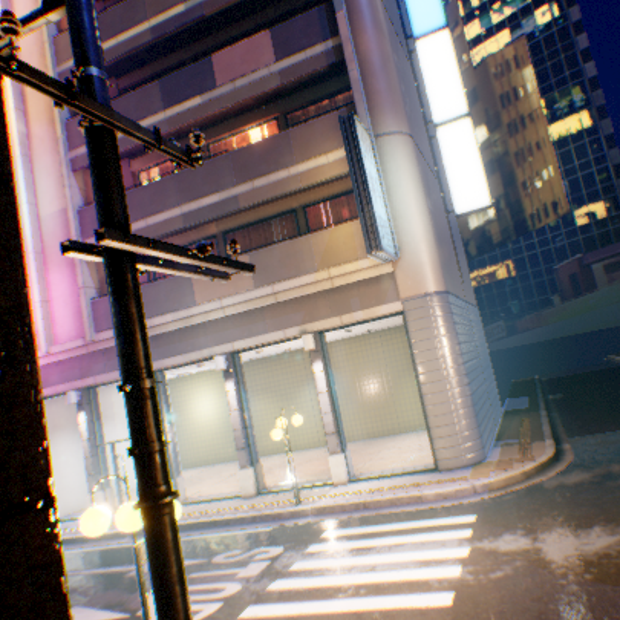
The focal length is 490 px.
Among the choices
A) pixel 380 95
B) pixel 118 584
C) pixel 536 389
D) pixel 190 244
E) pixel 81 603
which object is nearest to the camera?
pixel 81 603

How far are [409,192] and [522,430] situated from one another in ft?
27.1

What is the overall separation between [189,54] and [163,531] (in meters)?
17.8

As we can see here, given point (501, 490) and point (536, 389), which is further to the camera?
point (536, 389)

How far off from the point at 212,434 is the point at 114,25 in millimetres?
16852

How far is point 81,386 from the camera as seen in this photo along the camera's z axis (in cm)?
1720

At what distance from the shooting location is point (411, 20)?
17995 millimetres

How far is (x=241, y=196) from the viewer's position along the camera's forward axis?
14726 mm

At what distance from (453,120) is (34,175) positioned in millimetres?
15023

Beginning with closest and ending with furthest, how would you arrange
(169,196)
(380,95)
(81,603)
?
(81,603)
(380,95)
(169,196)

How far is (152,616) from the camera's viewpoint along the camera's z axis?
5.19m

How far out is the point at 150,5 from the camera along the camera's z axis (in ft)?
54.1

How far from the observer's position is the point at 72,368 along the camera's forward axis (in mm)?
17416

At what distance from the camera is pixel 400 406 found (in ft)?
66.0

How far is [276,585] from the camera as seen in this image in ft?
26.6

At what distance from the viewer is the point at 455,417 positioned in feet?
39.6

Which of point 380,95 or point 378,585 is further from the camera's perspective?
point 380,95

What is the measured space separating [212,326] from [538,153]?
29.5 m

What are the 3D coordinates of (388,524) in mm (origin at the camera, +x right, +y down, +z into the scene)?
(1615, 4325, 9772)

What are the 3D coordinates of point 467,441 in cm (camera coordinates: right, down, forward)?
(403, 333, 1202)

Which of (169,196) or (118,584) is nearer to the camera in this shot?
(118,584)

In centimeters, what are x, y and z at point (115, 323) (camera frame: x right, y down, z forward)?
(-131, 9, 354)

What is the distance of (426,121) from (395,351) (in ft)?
29.8
